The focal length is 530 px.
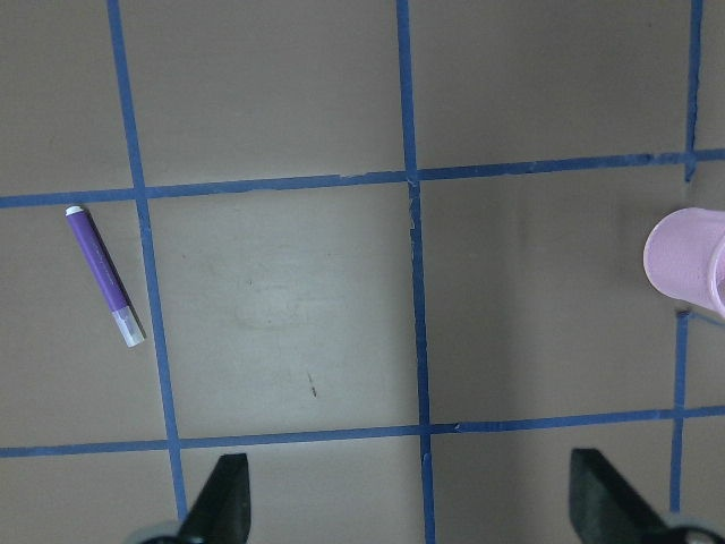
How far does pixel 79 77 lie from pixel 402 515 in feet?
1.64

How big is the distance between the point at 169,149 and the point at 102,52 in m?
0.10

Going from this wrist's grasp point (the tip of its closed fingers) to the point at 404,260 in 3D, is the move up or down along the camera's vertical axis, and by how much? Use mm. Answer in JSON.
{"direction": "up", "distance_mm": 70}

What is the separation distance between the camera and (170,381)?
1.625ft

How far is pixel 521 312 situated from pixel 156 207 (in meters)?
0.34

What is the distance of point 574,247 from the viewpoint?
18.55 inches

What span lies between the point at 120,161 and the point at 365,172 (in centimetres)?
21.5

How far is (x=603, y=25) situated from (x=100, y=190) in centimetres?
45.5

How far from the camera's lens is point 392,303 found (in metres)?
0.48

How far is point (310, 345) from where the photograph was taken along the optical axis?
48.9 cm

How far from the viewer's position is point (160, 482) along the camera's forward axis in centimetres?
51.4

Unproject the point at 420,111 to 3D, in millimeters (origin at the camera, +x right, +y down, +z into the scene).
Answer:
(48, -140, 452)

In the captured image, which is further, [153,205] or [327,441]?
[327,441]

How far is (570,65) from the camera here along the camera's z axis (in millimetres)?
445

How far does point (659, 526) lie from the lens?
0.11 metres

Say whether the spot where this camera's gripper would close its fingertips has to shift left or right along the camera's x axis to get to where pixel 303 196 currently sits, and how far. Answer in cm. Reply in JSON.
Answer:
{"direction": "left", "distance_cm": 6.8}

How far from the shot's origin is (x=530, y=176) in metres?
0.46

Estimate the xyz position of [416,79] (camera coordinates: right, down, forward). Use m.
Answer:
(0.043, -0.165, 0.447)

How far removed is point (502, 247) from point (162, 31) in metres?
0.35

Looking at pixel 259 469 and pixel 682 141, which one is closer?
pixel 682 141

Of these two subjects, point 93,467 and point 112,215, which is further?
point 93,467

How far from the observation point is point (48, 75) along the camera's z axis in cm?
44.8

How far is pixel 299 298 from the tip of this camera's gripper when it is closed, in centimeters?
33.1

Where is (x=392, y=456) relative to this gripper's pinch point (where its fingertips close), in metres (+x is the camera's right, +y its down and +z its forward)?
(0.014, 0.118, 0.347)

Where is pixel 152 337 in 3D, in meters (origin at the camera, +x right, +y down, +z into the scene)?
(-0.198, 0.058, 0.488)
